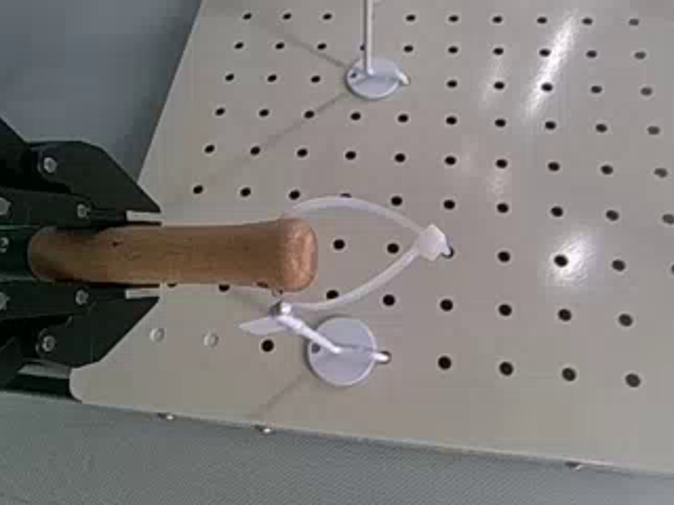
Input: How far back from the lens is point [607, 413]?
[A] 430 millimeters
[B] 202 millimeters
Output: B
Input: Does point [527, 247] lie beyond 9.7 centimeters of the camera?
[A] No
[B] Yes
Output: B
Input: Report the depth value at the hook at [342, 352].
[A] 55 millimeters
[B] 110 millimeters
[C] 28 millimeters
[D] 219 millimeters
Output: D
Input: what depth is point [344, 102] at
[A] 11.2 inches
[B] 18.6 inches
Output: A
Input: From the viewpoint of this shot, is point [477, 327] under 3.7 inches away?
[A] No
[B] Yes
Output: A
